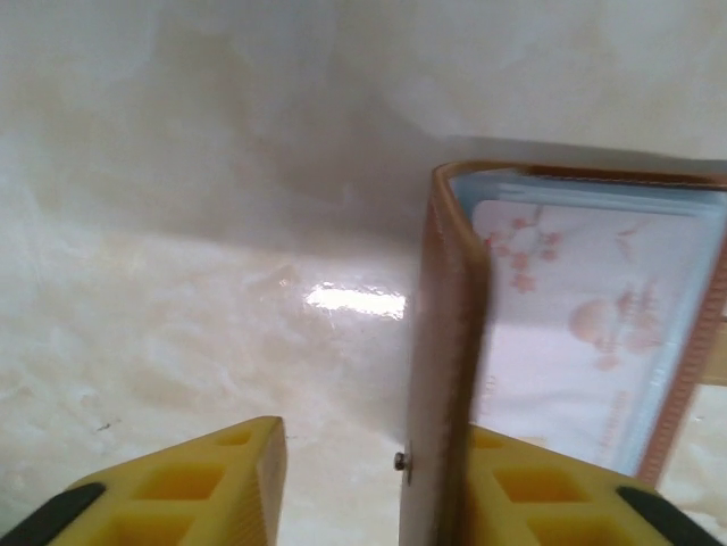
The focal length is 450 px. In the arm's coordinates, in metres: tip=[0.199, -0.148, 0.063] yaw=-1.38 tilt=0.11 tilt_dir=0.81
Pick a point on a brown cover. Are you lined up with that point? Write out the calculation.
Brown cover: at (443, 477)
Going straight down, the gripper lands at: (370, 324)
Offset right in the image ~ 0.014 m
Offset up in the image ~ 0.013 m (measured in the arm's xy plane; from this camera angle, the point appears below the landing spot)
Image right, in the arm's axes = (cos(yaw), sin(yaw)) = (cos(-1.38), sin(-1.38)) = (0.190, -0.982)
Image up, in the arm's axes = (-sin(yaw), cos(yaw)) = (0.982, 0.190)
Move = offset right * image right + offset up * image up = 0.014 * (0.190, -0.982) + 0.013 * (0.982, 0.190) = (0.015, -0.011) m
Target = tip + move = (0.199, -0.148) + (0.015, -0.011) = (0.214, -0.159) m
Distance to move = sqrt(0.015**2 + (-0.011)**2) = 0.019 m
Lined up (within 0.02 m)? 0.019 < 0.02, so yes
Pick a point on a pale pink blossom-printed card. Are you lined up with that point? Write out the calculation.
Pale pink blossom-printed card: at (592, 279)
Going straight down, the gripper lands at: (370, 324)
Offset right in the image ~ 0.063 m
Offset up in the image ~ 0.019 m
Image right, in the arm's axes = (cos(yaw), sin(yaw)) = (cos(-1.38), sin(-1.38)) = (0.190, -0.982)
Image up, in the arm's axes = (-sin(yaw), cos(yaw)) = (0.982, 0.190)
Move = offset right * image right + offset up * image up = 0.063 * (0.190, -0.982) + 0.019 * (0.982, 0.190) = (0.031, -0.058) m
Target = tip + move = (0.199, -0.148) + (0.031, -0.058) = (0.230, -0.206) m
Distance to move = sqrt(0.031**2 + (-0.058)**2) = 0.066 m
Lined up (within 0.02 m)? 0.066 >= 0.02, so no
